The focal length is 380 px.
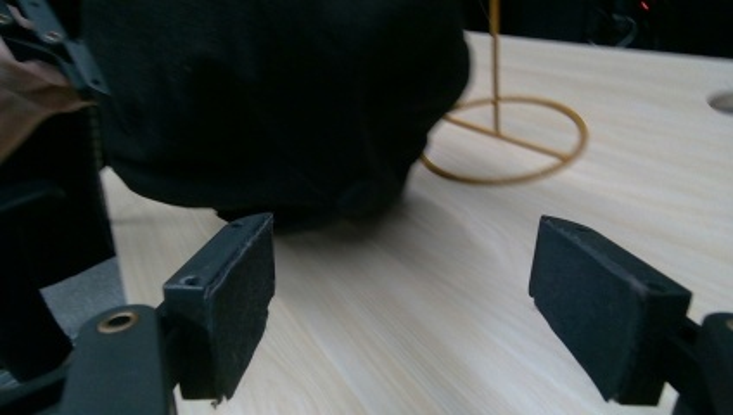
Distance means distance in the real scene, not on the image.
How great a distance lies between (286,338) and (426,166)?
0.20m

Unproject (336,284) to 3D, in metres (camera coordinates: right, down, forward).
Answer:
(-0.022, 0.057, 0.279)

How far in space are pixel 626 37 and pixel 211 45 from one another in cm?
176.9

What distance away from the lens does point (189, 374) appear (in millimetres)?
67

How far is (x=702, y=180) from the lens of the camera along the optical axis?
0.27 meters

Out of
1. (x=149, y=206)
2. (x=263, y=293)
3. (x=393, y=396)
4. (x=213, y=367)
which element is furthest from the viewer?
(x=149, y=206)

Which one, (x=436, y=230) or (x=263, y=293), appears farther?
(x=436, y=230)

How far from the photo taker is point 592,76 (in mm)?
420

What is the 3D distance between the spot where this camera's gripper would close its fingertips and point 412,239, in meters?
0.19

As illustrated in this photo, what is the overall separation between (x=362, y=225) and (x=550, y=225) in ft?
0.78

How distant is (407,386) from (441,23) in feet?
0.61

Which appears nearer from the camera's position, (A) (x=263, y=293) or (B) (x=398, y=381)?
(A) (x=263, y=293)

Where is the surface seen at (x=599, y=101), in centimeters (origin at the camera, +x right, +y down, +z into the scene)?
(23.8, -10.8, 38.2)

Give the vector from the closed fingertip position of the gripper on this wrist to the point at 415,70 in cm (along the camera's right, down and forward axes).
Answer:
(1.4, -6.9, 5.9)

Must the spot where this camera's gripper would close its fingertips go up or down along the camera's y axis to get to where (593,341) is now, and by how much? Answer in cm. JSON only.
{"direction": "down", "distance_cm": 2.0}

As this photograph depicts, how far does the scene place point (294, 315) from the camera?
0.27m

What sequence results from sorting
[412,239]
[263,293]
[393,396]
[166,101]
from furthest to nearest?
[412,239], [393,396], [166,101], [263,293]

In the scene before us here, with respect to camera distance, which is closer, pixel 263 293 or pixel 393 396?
pixel 263 293

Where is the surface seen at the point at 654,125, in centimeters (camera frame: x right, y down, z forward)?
(25.7, -7.3, 33.2)

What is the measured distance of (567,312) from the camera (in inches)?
3.23

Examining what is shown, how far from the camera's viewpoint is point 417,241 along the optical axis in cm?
29.3

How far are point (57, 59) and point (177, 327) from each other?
0.638 ft

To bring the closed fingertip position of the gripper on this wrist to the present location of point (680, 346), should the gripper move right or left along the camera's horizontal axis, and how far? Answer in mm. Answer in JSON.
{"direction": "right", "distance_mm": 43}

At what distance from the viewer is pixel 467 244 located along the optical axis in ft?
0.91

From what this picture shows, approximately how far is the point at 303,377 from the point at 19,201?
39.2cm

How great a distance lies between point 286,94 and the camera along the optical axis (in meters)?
0.15

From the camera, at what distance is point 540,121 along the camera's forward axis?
1.237 ft
